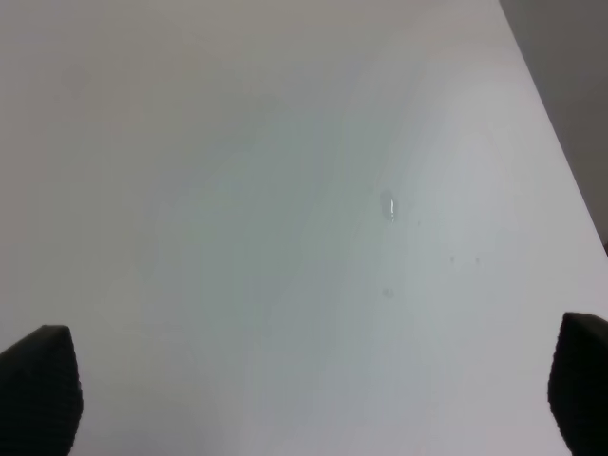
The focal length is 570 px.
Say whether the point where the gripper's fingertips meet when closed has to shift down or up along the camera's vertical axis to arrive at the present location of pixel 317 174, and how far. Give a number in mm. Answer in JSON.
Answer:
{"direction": "up", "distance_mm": 77}

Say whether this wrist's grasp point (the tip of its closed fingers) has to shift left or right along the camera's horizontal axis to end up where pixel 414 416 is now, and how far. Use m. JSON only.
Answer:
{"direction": "right", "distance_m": 0.066}

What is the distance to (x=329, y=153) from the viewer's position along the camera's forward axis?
47.2 centimetres

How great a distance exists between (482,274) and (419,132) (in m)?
0.141

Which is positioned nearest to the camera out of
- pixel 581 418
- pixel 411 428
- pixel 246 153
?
pixel 581 418

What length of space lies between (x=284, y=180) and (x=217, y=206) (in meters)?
0.058

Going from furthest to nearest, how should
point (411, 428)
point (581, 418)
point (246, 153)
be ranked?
point (246, 153), point (411, 428), point (581, 418)

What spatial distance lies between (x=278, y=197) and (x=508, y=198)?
0.189 meters

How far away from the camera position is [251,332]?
14.80 inches

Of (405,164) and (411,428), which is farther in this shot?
(405,164)

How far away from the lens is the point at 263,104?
0.495 m

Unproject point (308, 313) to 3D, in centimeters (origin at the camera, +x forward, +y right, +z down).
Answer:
(38.9, 0.4, 5.5)

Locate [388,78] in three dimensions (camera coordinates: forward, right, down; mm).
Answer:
(533, 80, -142)

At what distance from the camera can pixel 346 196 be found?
450mm

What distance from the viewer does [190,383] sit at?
35.2 cm

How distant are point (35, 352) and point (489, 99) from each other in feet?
1.652

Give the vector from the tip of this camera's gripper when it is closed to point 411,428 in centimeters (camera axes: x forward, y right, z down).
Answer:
(23.6, 6.3, 9.1)

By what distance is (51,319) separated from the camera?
365 millimetres

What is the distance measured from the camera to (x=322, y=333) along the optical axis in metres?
0.382

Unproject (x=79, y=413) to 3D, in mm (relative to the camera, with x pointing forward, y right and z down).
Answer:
(117, -45, 37)

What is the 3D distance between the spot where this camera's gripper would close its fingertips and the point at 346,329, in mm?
270

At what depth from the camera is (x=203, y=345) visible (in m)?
0.367

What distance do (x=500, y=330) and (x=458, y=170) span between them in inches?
5.59

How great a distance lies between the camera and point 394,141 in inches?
19.22

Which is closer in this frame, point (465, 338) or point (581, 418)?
point (581, 418)

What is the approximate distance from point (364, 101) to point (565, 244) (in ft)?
0.675

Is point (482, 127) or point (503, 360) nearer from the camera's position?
point (503, 360)
